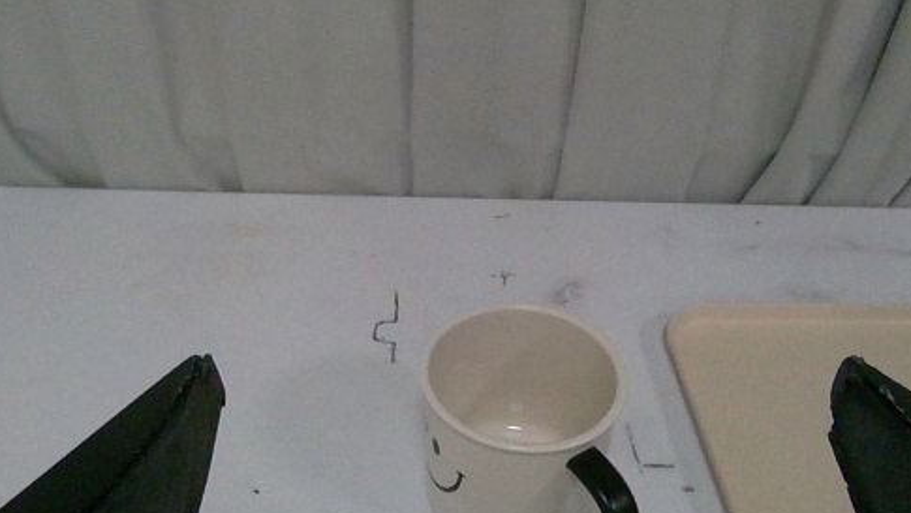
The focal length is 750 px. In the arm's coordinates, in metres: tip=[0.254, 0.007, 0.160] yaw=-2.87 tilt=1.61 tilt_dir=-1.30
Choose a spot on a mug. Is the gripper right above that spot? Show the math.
Mug: at (521, 382)
Going straight down, the gripper lands: below the picture
Gap right in the picture: about 0.042 m
Gap up in the picture: about 0.229 m
Picture right, in the arm's axes = (cos(yaw), sin(yaw)) = (cos(-2.87), sin(-2.87)) = (-0.963, -0.268)
Picture up, in the arm's axes = (-sin(yaw), cos(yaw)) = (0.268, -0.963)
Move = gap right * picture right + gap up * picture up = 0.042 * (-0.963, -0.268) + 0.229 * (0.268, -0.963) = (0.021, -0.232) m
Target = tip + move = (0.254, 0.007) + (0.021, -0.232) = (0.275, -0.225) m
Length of the move = sqrt(0.021^2 + (-0.232)^2) = 0.233 m
Lined up (within 0.02 m)? 0.233 >= 0.02, so no
